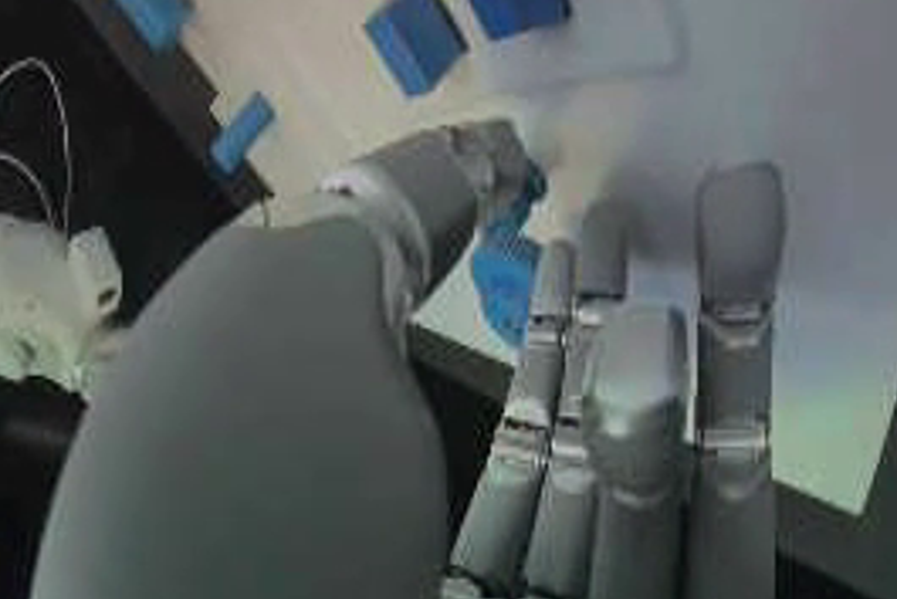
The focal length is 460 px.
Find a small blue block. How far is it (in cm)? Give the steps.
Pixel: (418, 38)
Edge pixels: (381, 57), (448, 17)
Span in the image = √((448 - 381)² + (57 - 17)²) = 78 px
Actual span ≈ 2.0 cm
Depth = focal length · actual span / span in the image = 460 · 2.0 / 78 = 11.8 cm
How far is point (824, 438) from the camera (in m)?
0.124
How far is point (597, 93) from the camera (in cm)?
10.6
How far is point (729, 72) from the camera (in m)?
0.078
